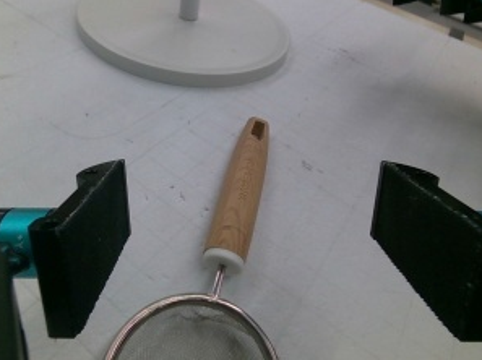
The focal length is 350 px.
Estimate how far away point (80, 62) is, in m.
0.289
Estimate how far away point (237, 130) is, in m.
0.262
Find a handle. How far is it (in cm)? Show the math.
Pixel: (242, 193)
Edge pixels: (222, 186), (259, 196)
Size in the image = sqrt((259 - 222)^2 + (196 - 186)^2) = 38 px
Actual size ≈ 2.2 cm
Distance = focal length * actual size / size in the image = 350 * 2.2 / 38 = 20.3 cm
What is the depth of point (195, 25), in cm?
34.3
